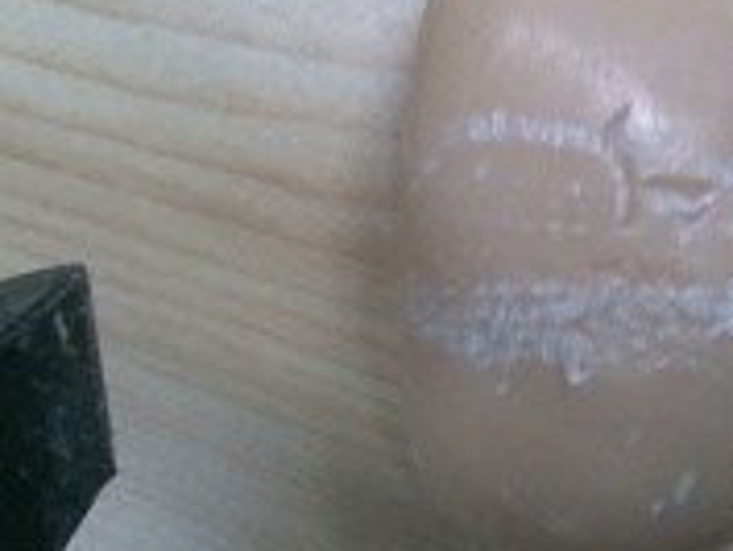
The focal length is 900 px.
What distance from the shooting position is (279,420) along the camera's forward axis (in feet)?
0.444

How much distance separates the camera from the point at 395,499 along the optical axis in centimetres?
13.6

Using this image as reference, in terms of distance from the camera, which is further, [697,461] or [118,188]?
[118,188]

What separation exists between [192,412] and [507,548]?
5.0 cm

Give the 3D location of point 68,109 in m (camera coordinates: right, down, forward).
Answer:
(-0.041, -0.023, 0.133)

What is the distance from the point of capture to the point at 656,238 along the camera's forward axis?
0.339 ft

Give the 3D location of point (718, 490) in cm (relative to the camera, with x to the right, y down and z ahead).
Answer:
(4.4, 2.7, 10.8)

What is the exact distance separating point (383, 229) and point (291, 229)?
0.013 metres

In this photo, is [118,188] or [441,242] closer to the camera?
[441,242]

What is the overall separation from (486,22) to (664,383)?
0.048 m

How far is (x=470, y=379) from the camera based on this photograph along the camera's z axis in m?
0.109

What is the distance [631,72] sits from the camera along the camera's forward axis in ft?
0.338

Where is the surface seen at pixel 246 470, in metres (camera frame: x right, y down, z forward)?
(-0.017, 0.029, 0.136)

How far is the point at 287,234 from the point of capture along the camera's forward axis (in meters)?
0.132

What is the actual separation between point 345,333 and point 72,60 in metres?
0.054

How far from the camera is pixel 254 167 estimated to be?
132 mm

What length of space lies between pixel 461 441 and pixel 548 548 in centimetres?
1.8

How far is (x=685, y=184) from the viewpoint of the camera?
0.103 meters

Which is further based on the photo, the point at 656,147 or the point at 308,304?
the point at 308,304

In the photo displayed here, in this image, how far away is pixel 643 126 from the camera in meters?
0.103

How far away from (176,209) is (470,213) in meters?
0.047
